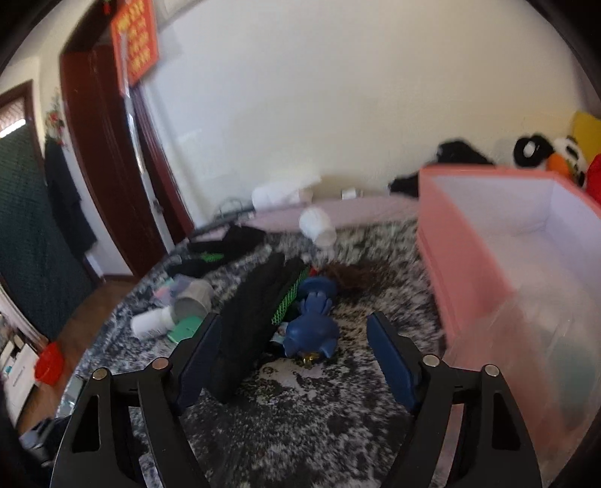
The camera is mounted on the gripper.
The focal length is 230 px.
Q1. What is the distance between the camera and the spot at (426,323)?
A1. Approximately 0.225 m

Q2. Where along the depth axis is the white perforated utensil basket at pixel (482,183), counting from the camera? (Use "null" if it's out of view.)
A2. null

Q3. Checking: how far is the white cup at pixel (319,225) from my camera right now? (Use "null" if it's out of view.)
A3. Approximately 0.394 m

